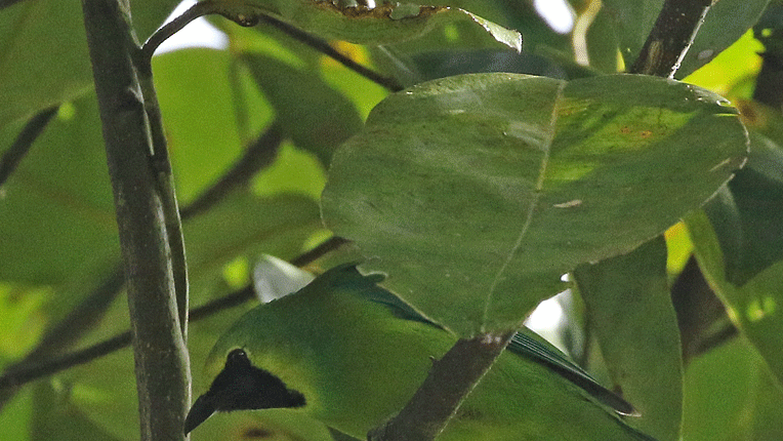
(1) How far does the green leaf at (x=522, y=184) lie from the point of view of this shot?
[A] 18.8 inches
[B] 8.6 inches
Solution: [A]
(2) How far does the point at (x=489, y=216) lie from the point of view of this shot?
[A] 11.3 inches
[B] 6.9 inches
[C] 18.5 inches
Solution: [C]
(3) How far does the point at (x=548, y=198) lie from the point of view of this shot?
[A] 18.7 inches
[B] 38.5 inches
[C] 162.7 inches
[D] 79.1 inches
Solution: [A]
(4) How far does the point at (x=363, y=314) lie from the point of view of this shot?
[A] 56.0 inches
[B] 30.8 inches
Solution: [B]
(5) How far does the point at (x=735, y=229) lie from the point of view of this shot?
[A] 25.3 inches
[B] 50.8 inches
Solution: [A]
